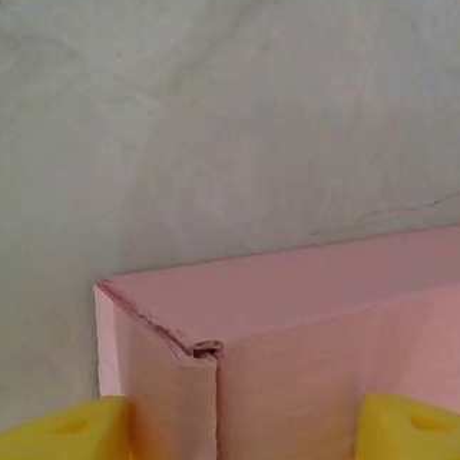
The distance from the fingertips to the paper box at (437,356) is 4 cm.
